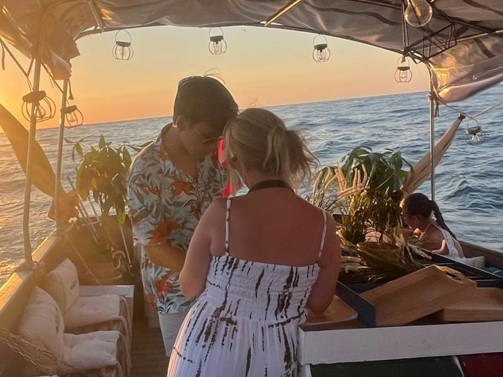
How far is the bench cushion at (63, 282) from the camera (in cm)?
407.8
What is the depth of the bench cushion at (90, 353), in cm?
325.8
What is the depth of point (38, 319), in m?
3.22
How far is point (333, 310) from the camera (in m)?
1.80
